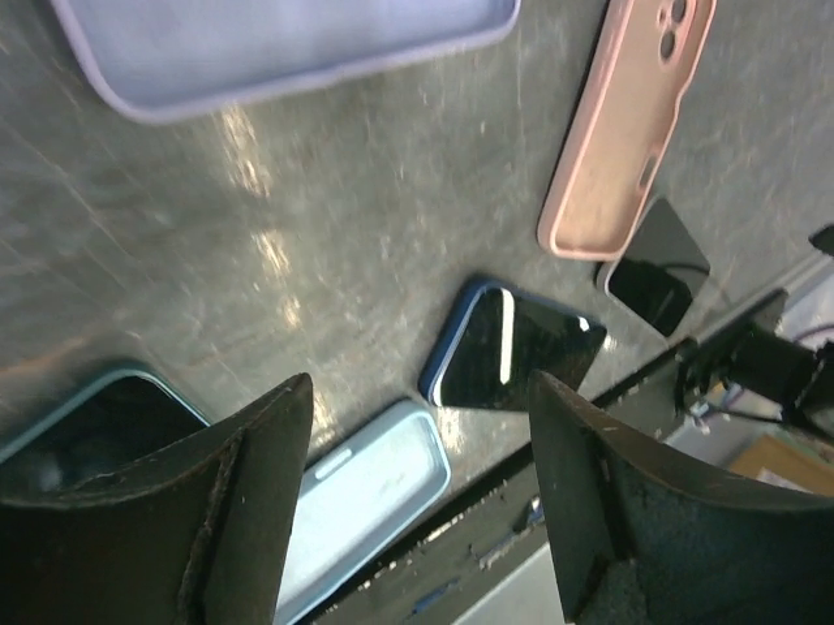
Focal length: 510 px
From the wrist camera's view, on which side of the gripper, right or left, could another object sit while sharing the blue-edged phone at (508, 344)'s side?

right

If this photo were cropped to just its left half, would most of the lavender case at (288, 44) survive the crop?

yes

